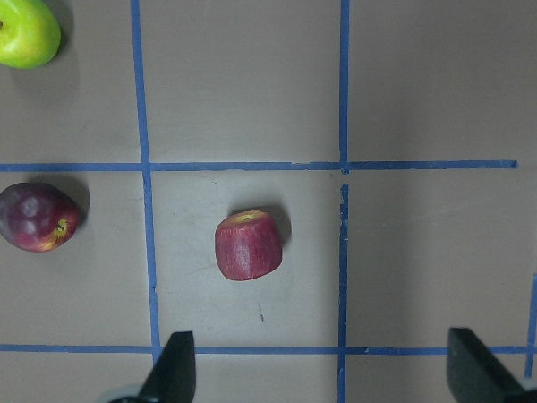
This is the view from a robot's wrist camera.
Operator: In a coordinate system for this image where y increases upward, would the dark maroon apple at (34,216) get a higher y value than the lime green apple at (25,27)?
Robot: no
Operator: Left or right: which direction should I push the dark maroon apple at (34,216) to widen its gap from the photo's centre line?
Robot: left
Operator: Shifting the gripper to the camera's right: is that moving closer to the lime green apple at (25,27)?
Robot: no
